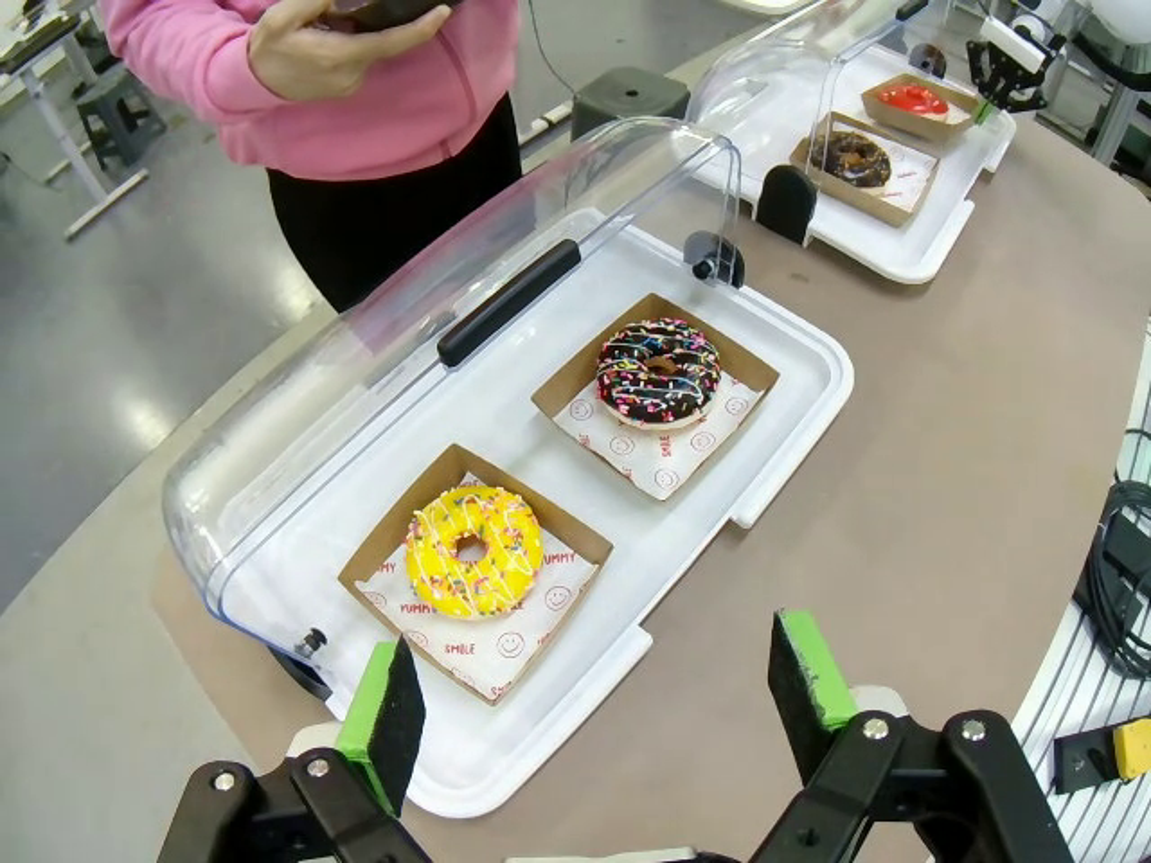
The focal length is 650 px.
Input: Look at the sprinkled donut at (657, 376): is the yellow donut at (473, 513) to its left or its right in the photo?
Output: left
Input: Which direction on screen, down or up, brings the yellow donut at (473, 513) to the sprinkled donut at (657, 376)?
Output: up
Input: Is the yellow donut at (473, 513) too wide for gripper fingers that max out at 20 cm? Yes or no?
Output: No
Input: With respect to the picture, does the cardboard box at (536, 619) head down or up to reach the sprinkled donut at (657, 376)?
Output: up
